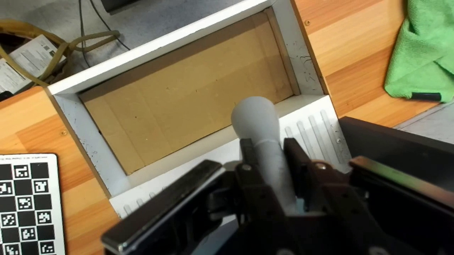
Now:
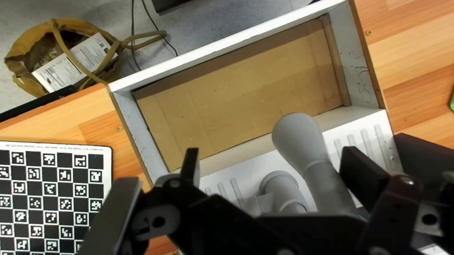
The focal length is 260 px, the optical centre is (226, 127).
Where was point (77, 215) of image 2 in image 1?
[23, 230]
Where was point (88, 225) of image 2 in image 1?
[37, 239]
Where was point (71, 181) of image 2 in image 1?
[12, 194]
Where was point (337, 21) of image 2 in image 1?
[280, 13]
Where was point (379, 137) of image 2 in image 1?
[325, 122]
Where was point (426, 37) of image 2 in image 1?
[359, 25]
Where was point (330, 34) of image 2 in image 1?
[276, 27]
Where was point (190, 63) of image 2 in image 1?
[137, 61]
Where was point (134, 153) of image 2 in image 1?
[82, 158]
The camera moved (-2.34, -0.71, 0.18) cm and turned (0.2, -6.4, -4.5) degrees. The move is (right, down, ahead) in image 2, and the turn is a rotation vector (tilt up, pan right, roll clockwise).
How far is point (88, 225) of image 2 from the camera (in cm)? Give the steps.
Match in image 1: (37, 239)
Lens distortion: small
Without the rotation = (37, 239) rotated by (-0.2, 6.4, 4.5) degrees = (71, 219)
Parallax in x = 71 - 88 = -17 px
Pixels from centre = 71 - 226 = -155 px
Depth = (focal length * move right - pixels from centre * move ahead) / parallax = (260 * (-2.34) - (-155) * 0.18) / (-17) = (-608.4 - (-27.9)) / (-17) = -580.5 / (-17) = 34.1 cm
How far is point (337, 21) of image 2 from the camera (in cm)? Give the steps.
Match in image 1: (280, 13)
Lens distortion: small
Without the rotation = (280, 13) rotated by (-0.2, 6.4, 4.5) degrees = (320, 16)
Parallax in x = 320 - 337 = -17 px
Pixels from centre = 320 - 226 = 94 px
Depth = (focal length * move right - pixels from centre * move ahead) / parallax = (260 * (-2.34) - 94 * 0.18) / (-17) = (-608.4 - 16.92) / (-17) = -625.32 / (-17) = 36.8 cm
